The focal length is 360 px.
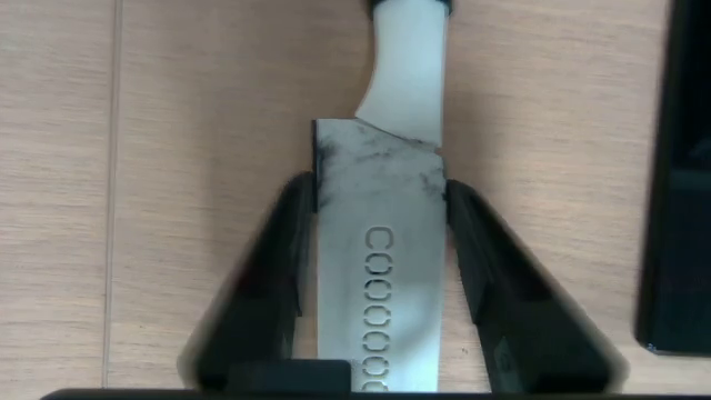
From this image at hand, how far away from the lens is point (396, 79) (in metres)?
0.13

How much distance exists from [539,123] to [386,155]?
0.08m

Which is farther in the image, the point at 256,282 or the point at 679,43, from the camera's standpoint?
the point at 679,43

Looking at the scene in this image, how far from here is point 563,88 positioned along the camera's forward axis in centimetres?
15.4

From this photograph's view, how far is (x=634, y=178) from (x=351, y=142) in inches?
5.03

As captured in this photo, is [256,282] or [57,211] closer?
[256,282]

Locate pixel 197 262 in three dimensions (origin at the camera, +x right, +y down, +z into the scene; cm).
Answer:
(-6.7, 2.7, 15.4)

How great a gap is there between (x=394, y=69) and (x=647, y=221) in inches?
5.30

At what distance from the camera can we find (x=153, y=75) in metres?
0.15

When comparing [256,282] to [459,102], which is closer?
[256,282]

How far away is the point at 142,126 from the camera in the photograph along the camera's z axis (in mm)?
147

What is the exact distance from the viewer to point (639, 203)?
6.34 inches

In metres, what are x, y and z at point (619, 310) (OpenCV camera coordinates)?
(0.125, 0.053, 0.170)

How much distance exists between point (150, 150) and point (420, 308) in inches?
4.80

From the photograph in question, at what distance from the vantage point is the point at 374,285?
0.415 ft

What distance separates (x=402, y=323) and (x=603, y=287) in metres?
0.11

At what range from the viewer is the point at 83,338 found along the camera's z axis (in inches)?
6.22

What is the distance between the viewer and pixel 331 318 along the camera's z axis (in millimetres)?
126

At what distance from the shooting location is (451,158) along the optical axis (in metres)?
0.15

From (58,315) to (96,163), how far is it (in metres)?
0.07

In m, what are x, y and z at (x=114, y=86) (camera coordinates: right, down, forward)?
(-0.096, -0.045, 0.145)
